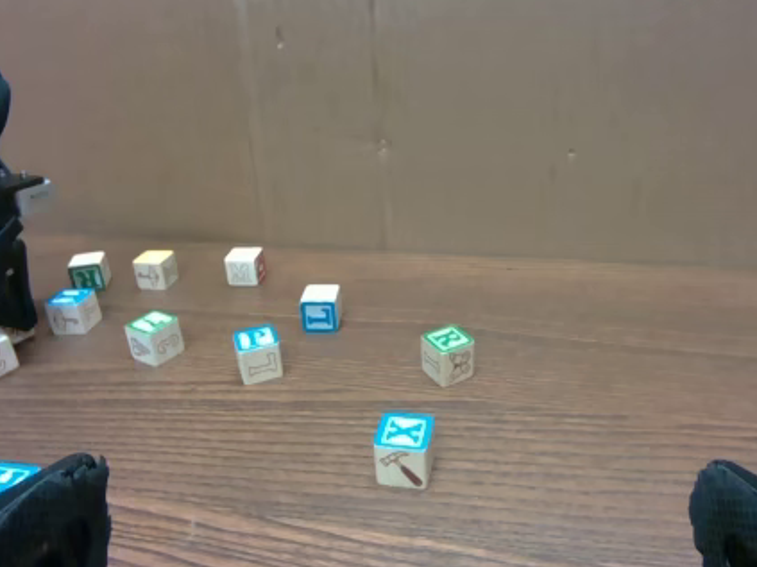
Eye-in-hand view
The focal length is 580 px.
Hey, how wide's the cream cube at pixel (156, 342)? Answer: 39 mm wide.
What's the range from the camera to the blue X-faced cube at pixel (323, 294)? Answer: Roughly 493 mm.
